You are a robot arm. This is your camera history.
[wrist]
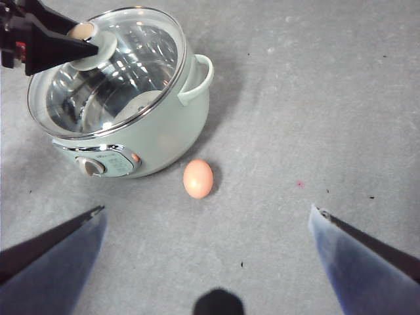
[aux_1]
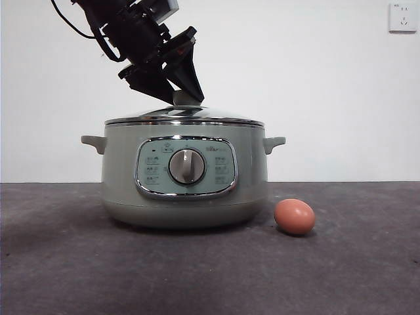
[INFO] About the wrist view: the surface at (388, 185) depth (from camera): 38.1cm
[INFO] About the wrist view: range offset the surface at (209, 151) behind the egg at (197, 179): 6.2cm
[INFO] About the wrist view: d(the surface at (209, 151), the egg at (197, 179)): 7.6cm
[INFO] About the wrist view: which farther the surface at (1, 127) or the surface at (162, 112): the surface at (1, 127)
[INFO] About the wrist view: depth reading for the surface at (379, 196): 37.6cm
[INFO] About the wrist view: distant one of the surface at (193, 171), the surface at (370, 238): the surface at (193, 171)
